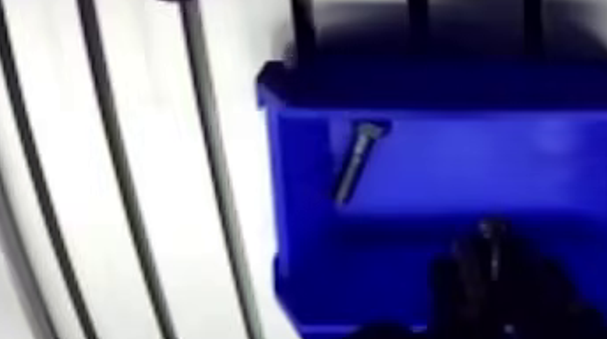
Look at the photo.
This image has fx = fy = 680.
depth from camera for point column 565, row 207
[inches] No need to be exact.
It's roughly 12 in from the lens.
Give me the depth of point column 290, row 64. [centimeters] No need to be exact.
It's roughly 30 cm from the lens.
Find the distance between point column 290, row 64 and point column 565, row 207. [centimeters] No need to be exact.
15 cm
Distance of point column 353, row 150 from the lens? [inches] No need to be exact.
It's 12 in away.
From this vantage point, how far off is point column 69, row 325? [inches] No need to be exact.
Depth: 15 in.
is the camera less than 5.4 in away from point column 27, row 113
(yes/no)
No
